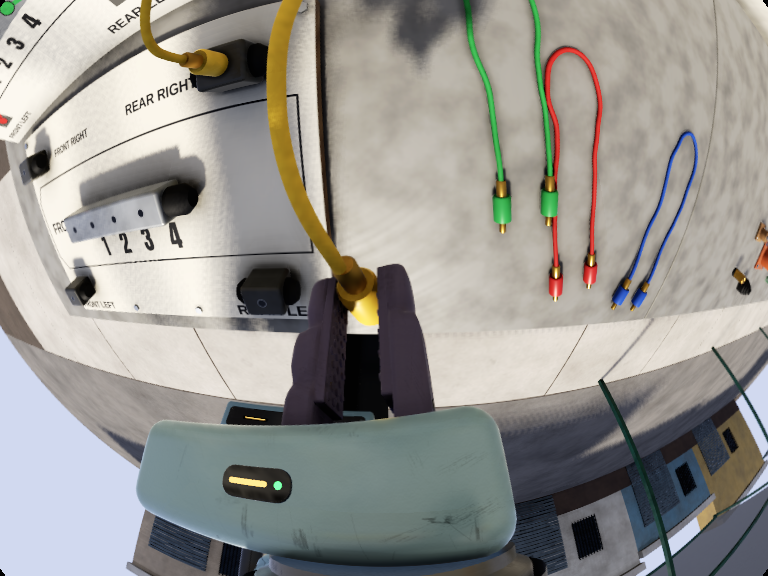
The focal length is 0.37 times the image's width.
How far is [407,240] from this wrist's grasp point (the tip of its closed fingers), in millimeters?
154

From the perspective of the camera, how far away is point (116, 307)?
29.2 centimetres

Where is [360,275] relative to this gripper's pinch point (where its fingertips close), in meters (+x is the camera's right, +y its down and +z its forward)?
(-0.007, -0.002, -0.018)

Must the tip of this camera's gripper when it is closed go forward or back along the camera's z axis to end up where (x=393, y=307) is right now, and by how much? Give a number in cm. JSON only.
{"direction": "back", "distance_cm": 2.3}

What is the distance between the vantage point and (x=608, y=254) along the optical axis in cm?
27.0

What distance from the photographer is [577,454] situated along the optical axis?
10.735 ft

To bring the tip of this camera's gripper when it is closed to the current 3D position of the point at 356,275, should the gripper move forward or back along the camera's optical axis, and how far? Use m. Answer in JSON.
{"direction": "back", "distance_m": 0.021}

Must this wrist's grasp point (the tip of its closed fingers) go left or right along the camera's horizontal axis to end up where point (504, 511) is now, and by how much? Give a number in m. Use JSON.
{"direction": "right", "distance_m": 0.023}

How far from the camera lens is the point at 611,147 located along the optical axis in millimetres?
198

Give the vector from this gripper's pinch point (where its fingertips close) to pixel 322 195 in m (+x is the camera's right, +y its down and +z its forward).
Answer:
(-0.048, -0.072, 0.102)

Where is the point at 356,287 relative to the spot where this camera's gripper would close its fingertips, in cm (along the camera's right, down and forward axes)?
(-0.8, 0.2, -1.6)

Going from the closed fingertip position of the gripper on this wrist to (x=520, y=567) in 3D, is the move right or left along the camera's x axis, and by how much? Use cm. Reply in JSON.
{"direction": "right", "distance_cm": 2.7}

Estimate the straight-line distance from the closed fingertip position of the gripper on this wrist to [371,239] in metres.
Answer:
0.152

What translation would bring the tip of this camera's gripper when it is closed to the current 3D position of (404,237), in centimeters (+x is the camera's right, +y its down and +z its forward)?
(2.1, -4.4, 14.4)

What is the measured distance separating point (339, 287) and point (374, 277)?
1.4 cm

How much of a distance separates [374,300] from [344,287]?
0.044 feet

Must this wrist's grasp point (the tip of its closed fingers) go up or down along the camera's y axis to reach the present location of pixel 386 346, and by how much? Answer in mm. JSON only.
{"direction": "down", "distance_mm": 20}

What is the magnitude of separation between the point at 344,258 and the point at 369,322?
0.117 feet

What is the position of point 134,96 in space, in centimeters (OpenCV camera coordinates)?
(-22.7, -17.4, 14.7)

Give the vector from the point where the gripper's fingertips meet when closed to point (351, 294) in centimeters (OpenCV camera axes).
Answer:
(-1.0, 0.5, -1.2)
